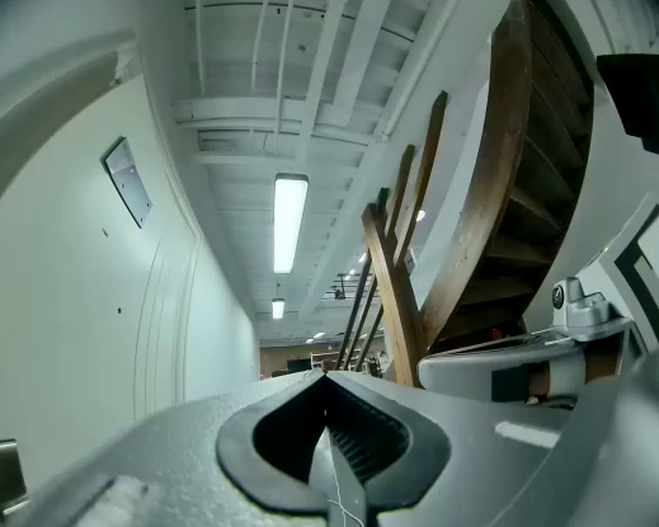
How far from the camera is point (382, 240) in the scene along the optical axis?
121.4cm

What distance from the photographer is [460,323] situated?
942 mm

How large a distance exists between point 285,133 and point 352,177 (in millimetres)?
573

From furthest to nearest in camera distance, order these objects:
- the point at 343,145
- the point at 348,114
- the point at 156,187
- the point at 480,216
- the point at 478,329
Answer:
the point at 343,145 → the point at 478,329 → the point at 348,114 → the point at 480,216 → the point at 156,187

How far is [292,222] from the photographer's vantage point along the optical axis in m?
1.266

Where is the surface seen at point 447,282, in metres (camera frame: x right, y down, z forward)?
(0.577, 0.085, 0.857)

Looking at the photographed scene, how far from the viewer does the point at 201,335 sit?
979 millimetres

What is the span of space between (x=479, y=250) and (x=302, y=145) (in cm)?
92.1

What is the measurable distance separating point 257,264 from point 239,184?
1.181m

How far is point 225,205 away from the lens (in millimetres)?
1421

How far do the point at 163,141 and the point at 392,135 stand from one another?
1.061m

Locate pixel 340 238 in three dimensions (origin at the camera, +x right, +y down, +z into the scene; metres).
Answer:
(0.099, -0.221, 1.654)

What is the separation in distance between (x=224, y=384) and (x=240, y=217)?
1428 millimetres

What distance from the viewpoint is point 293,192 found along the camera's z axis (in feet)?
3.449

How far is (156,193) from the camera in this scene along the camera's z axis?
1.768 ft

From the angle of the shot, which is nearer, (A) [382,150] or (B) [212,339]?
(A) [382,150]

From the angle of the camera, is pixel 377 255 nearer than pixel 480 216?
No

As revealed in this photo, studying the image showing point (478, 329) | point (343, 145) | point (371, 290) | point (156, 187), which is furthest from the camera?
point (371, 290)

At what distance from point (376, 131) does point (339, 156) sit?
0.967 ft

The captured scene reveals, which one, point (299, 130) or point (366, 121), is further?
point (366, 121)

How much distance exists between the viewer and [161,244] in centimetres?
60.9

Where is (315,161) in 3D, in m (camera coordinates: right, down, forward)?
(-0.089, -0.695, 1.236)

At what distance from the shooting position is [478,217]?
0.689 meters
